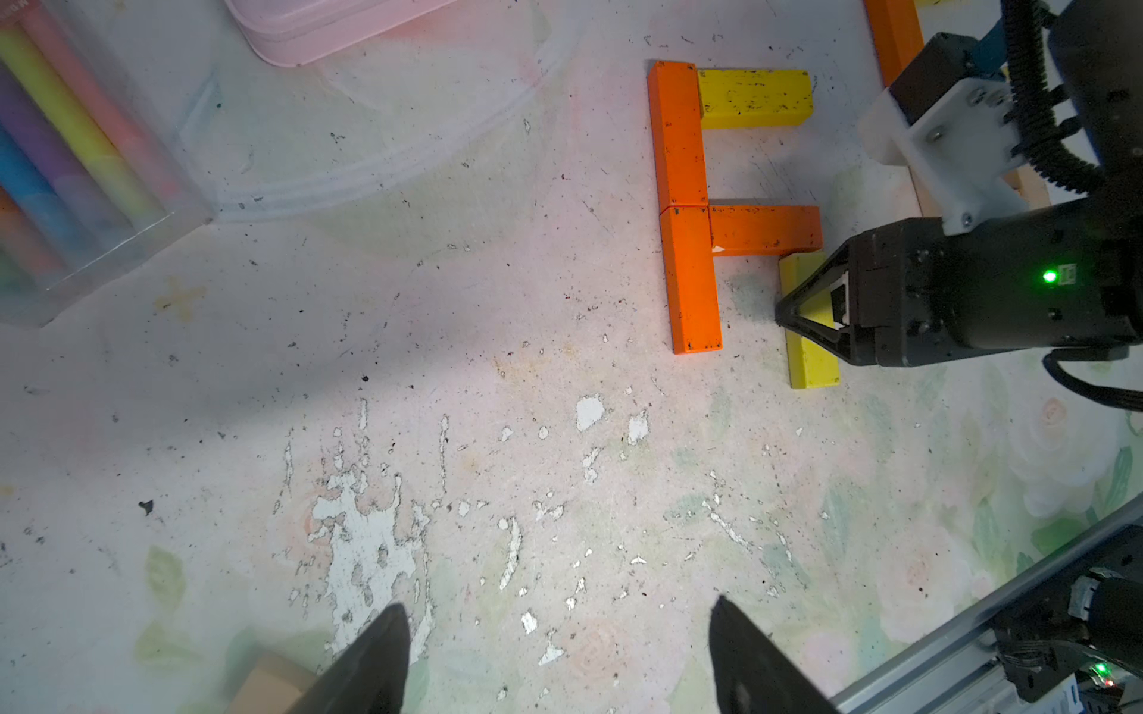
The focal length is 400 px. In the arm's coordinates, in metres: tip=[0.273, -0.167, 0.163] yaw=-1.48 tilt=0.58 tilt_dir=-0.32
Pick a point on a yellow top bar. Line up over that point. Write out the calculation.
Yellow top bar: at (755, 97)
Where the gripper would land: (495, 486)
Gap right in the image ~ 0.172 m
Gap up in the image ~ 0.239 m
Image right, in the arm's axes = (cos(yaw), sin(yaw)) = (cos(-1.48), sin(-1.48)) = (0.091, -0.996)
Image up, in the arm's axes = (-sin(yaw), cos(yaw)) = (0.996, 0.091)
Move = gap right * image right + gap up * image up = 0.172 * (0.091, -0.996) + 0.239 * (0.996, 0.091) = (0.254, -0.150) m
Goal = tip + move = (0.273, -0.167) + (0.254, -0.150) = (0.527, -0.317) m
Distance to move = sqrt(0.254**2 + (-0.150)**2) = 0.295 m
Lined up before the move (within 0.02 m)? 0.295 >= 0.02, so no
